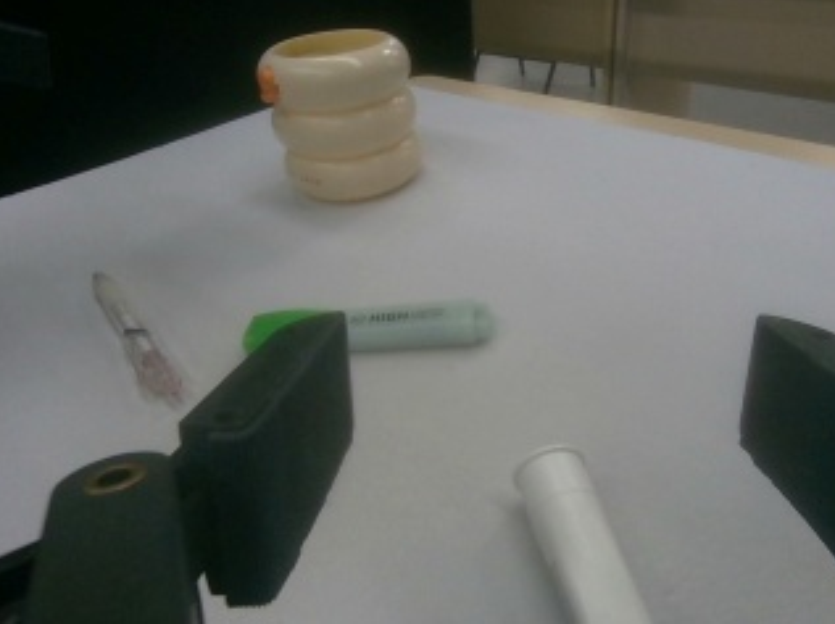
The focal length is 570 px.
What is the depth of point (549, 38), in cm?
194.0
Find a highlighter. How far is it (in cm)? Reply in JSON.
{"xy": [446, 325], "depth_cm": 27.7}
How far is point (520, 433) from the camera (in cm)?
23.7
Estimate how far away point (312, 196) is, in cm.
41.8
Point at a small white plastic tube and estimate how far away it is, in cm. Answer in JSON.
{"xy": [570, 525], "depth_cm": 17.6}
